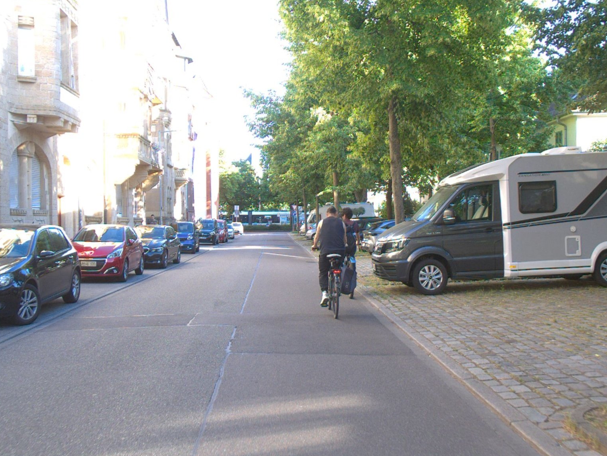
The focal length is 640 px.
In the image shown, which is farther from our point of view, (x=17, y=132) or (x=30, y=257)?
(x=17, y=132)

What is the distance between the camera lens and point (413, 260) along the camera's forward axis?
12.9 metres

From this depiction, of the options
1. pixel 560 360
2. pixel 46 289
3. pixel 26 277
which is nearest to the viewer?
pixel 560 360

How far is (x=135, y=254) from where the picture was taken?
1806 centimetres

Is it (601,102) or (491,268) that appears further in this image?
(491,268)

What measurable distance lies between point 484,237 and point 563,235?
1.57m

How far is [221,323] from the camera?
964cm

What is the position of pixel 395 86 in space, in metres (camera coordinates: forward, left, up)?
(13.82, -1.98, 2.90)

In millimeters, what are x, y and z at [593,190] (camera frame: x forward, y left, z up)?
(12886, -5763, 719)

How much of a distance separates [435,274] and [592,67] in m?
5.15

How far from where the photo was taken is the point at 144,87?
30.5 metres

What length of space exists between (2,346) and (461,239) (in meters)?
8.52

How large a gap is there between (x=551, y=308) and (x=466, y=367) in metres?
4.36

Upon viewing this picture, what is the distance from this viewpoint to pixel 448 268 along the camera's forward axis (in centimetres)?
1290

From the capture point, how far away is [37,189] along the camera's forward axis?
67.2ft

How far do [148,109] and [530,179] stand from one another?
22871 millimetres

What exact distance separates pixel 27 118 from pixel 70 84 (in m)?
1.87

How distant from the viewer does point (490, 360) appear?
277 inches

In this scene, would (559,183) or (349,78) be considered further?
(349,78)

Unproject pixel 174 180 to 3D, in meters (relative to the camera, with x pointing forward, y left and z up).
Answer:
(47.93, 9.71, 3.42)

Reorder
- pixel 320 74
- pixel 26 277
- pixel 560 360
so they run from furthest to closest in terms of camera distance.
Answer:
pixel 320 74
pixel 26 277
pixel 560 360

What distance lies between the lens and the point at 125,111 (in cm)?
3216

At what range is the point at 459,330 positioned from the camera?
886cm
